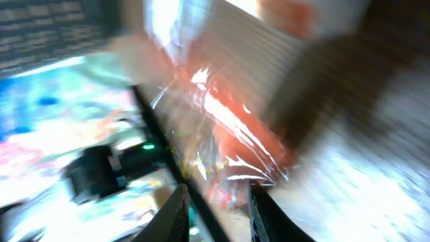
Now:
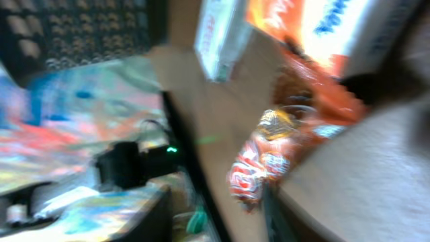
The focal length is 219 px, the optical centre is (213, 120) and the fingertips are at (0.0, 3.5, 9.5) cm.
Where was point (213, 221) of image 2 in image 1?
[203, 219]
